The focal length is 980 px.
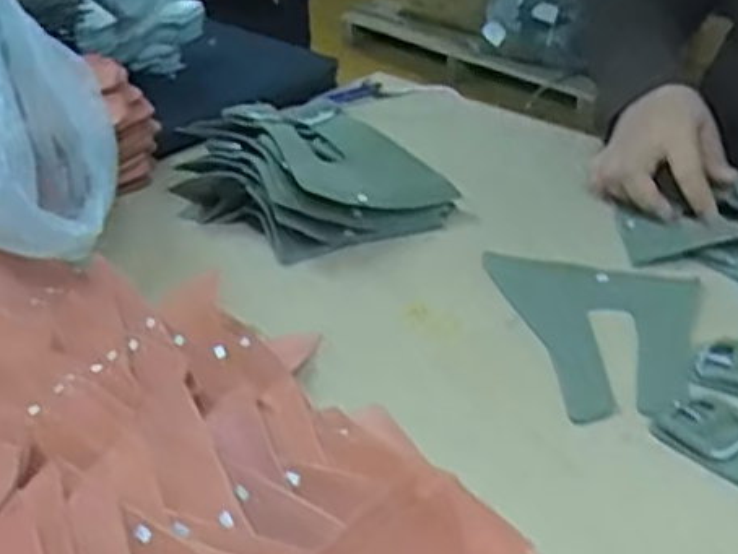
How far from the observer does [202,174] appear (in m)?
0.813

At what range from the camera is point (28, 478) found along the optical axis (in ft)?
1.531

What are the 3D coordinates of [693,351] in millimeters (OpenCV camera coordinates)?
(207, 48, 639)

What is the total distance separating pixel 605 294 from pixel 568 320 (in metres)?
0.044

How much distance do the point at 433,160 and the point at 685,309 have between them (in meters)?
0.264

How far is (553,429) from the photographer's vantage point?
0.582 metres

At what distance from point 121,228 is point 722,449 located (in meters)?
0.531

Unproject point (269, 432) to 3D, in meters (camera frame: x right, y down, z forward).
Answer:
(-0.051, 0.080, 0.498)

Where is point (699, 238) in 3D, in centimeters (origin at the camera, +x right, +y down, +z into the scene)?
(24.6, -2.9, 74.9)

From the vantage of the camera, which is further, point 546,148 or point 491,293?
point 546,148

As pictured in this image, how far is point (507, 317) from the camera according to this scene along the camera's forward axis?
2.233 feet

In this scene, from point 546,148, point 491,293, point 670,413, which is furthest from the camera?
point 546,148

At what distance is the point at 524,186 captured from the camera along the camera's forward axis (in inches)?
32.74

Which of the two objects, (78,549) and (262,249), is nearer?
(78,549)

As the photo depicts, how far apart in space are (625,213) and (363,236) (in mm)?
207

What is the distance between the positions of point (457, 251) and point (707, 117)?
0.753 feet

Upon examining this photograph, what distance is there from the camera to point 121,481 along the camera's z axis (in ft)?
1.494

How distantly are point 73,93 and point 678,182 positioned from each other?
18.94 inches

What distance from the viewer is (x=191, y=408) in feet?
1.696

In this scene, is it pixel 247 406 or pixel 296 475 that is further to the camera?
pixel 247 406

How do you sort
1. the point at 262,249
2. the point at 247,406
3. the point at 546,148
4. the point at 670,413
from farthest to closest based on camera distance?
the point at 546,148 > the point at 262,249 > the point at 670,413 > the point at 247,406

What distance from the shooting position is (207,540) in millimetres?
423

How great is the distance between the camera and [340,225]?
2.539ft
